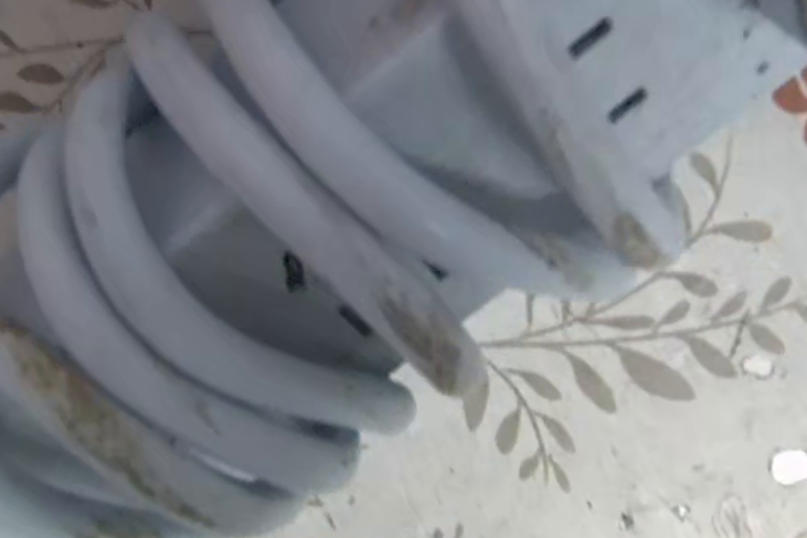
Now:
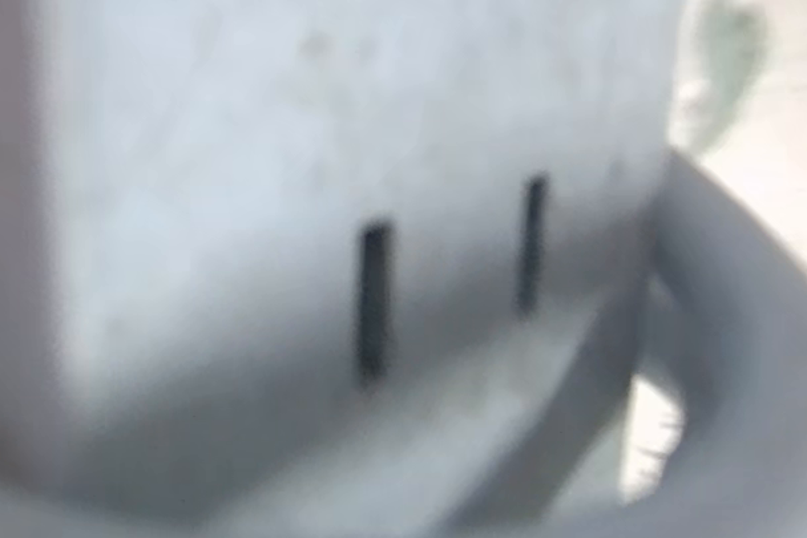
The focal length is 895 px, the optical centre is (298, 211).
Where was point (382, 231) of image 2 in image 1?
moved
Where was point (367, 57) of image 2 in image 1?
moved
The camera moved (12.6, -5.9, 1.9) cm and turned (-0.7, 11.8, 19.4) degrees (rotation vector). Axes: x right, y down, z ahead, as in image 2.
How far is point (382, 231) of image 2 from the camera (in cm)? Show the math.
Same point in image 1: it moved, so can't triangulate
Depth by eye ≈ 5.6 cm
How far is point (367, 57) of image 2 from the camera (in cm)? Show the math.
Same point in image 1: it moved, so can't triangulate
Depth by eye ≈ 5.1 cm
